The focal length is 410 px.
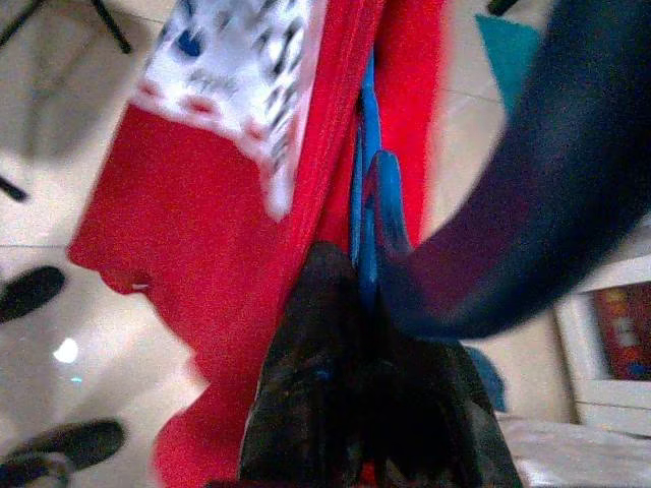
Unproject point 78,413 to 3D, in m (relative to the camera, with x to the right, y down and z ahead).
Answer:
(-0.395, 0.273, 0.652)

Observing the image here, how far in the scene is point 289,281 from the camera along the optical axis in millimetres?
83

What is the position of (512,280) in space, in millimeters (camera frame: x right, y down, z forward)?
(28, 6, 62)

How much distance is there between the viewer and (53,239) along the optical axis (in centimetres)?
69.6

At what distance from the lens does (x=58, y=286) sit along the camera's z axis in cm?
67.8

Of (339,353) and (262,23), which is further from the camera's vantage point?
(262,23)

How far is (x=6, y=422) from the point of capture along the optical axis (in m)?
0.617

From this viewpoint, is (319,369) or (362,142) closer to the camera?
(319,369)

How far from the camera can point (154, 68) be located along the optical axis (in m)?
0.244

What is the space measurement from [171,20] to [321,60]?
165 mm

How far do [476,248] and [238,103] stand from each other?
0.188 metres

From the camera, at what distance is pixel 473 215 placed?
6.6 cm

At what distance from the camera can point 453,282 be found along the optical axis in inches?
2.58

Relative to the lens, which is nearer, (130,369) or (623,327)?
(130,369)

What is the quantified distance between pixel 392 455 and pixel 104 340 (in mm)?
745

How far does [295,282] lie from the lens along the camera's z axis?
0.260 feet

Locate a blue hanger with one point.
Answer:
(366,203)
